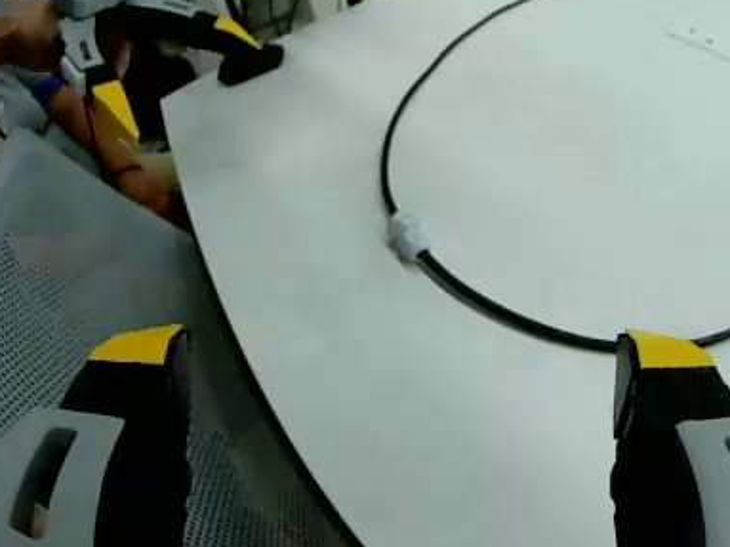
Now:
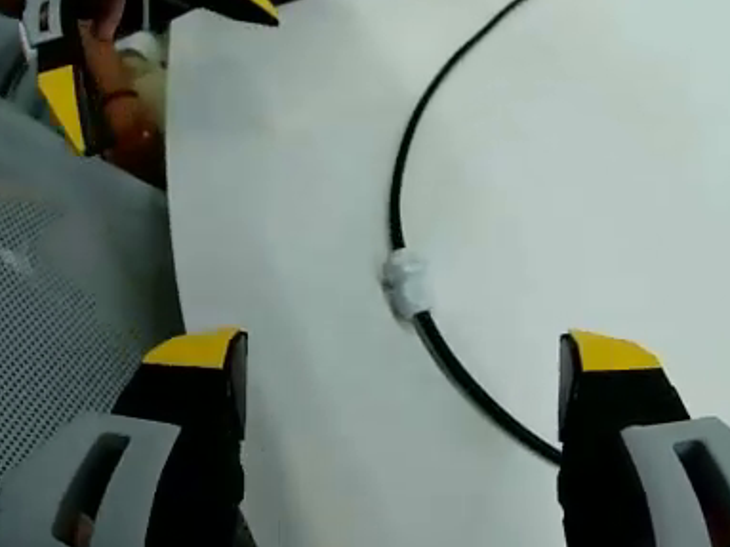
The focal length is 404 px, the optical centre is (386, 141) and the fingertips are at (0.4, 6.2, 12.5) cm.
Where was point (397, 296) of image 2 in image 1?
[401, 245]
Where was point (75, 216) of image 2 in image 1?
[114, 248]
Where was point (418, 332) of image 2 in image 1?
[423, 269]
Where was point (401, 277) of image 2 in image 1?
[401, 229]
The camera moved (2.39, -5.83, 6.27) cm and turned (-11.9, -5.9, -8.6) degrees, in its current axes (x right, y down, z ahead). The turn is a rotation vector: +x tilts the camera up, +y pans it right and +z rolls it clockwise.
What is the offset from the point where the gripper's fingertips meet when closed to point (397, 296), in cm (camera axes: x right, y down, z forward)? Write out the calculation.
In image 1: (401, 245)
Lens distortion: small
Without the rotation = (401, 245) rotated by (11.9, 5.9, 8.6) degrees = (433, 164)
Disparity in y = 164 − 296 = -132 px
Pixels from centre = 164 − 141 = 23 px
Depth = (focal length × move down − pixels from centre × move ahead) / disparity = (404 × (-5.83) − 23 × 6.27) / (-132) = (-2355.32 − 144.21) / (-132) = -2499.53 / (-132) = 18.9 cm
Right of the camera ≈ 0.5 cm
Down from the camera ≈ 7.6 cm
Offset = (right, down, depth) − fingertips = (0.5, 7.6, 18.9) − (0.4, 6.2, 12.5) = (0.1, 1.4, 6.4) cm
Between the fingers? no
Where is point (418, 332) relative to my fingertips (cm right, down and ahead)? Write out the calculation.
In image 1: (423, 269)
Lens distortion: noticeable, but triangulation still works here
Without the rotation = (423, 269) rotated by (11.9, 5.9, 8.6) degrees = (450, 189)
Disparity in y = 189 − 332 = -143 px
Pixels from centre = 189 − 141 = 48 px
Depth = (focal length × move down − pixels from centre × move ahead) / disparity = (404 × (-5.83) − 48 × 6.27) / (-143) = (-2355.32 − 300.96) / (-143) = -2656.28 / (-143) = 18.6 cm
Right of the camera ≈ 1.6 cm
Down from the camera ≈ 9.6 cm
Offset = (right, down, depth) − fingertips = (1.6, 9.6, 18.6) − (0.4, 6.2, 12.5) = (1.2, 3.4, 6.1) cm
Between the fingers? no
